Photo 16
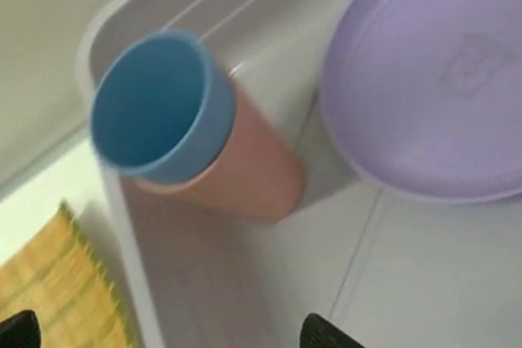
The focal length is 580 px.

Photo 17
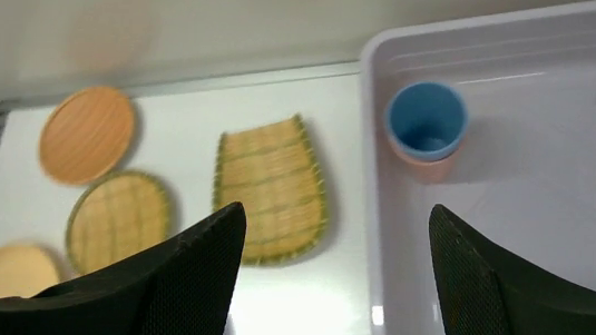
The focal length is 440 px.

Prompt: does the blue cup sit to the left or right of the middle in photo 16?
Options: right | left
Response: left

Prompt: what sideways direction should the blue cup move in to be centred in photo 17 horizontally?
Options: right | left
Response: left

